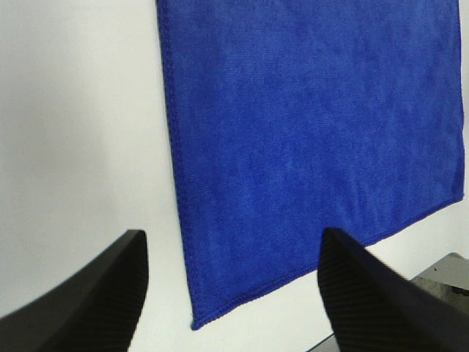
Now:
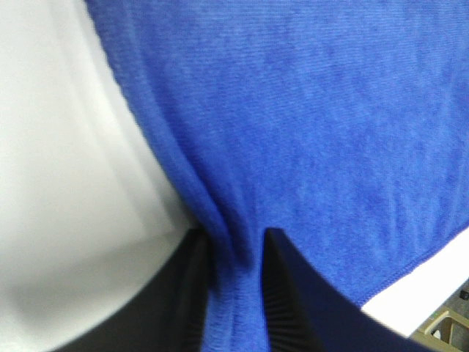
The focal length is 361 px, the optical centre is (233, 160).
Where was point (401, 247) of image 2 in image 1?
[364, 222]
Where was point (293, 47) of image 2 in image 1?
[281, 75]
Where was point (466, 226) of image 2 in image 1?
[420, 218]
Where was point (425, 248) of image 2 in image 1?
[385, 228]
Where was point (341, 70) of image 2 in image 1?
[311, 91]
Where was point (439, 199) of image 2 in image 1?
[393, 192]
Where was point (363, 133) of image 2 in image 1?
[329, 134]
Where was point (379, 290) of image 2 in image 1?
hidden
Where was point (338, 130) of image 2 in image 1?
[311, 129]
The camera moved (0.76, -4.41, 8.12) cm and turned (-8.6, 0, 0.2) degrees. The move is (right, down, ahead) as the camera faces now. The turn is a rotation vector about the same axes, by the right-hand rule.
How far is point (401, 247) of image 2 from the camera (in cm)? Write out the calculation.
Same point in image 1: (364, 222)
Lens distortion: small
Without the rotation = (364, 222) rotated by (8.6, 0, -0.2) degrees = (362, 167)
Disparity in y = 167 - 247 = -80 px
Pixels from centre = 167 - 160 = 7 px
Depth = (focal length * move down - pixels from centre * move ahead) / disparity = (361 * (-4.41) - 7 * 8.12) / (-80) = (-1592.01 - 56.84) / (-80) = -1648.85 / (-80) = 20.6 cm
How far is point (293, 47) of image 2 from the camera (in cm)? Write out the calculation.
Same point in image 1: (281, 75)
Lens distortion: small
Without the rotation = (281, 75) rotated by (8.6, 0, -0.2) degrees = (283, 15)
Disparity in y = 15 - 47 = -32 px
Pixels from centre = 15 - 160 = -145 px
Depth = (focal length * move down - pixels from centre * move ahead) / disparity = (361 * (-4.41) - (-145) * 8.12) / (-32) = (-1592.01 - (-1177.4)) / (-32) = -414.61 / (-32) = 13.0 cm
